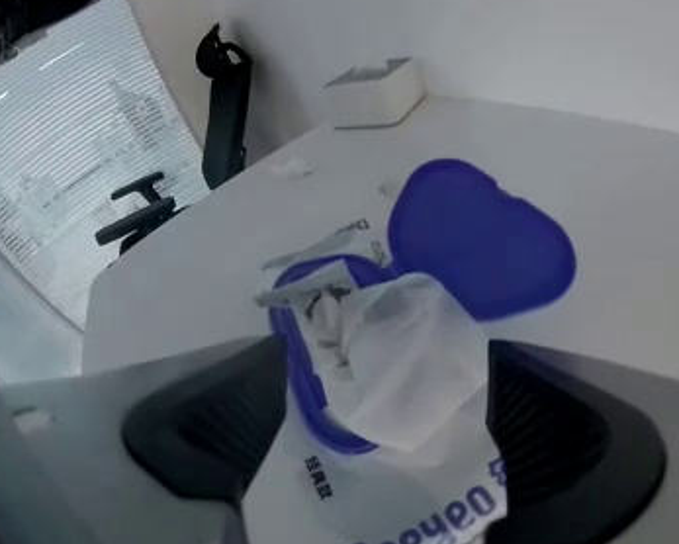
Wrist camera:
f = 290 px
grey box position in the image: (378, 90)
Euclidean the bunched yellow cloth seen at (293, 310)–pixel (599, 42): not in the image
